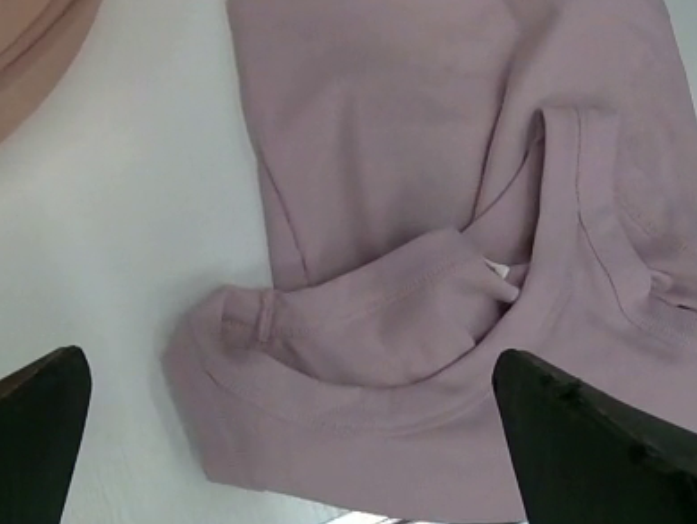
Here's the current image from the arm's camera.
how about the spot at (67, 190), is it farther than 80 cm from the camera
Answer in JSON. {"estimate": false}
